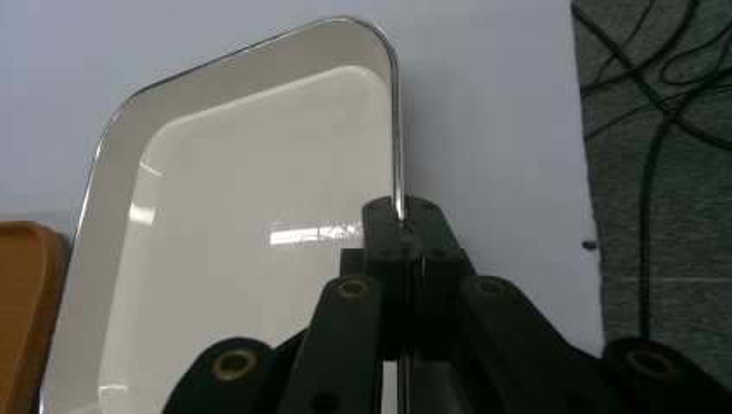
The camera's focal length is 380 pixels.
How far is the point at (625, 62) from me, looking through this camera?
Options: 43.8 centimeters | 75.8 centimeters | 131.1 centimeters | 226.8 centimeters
75.8 centimeters
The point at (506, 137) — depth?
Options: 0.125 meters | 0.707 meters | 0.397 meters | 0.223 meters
0.125 meters
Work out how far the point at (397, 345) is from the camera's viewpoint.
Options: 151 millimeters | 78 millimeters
78 millimeters
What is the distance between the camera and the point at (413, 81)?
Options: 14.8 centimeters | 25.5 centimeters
14.8 centimeters
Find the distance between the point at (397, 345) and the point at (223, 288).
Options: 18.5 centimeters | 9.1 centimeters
9.1 centimeters
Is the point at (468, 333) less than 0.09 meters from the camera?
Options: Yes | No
Yes
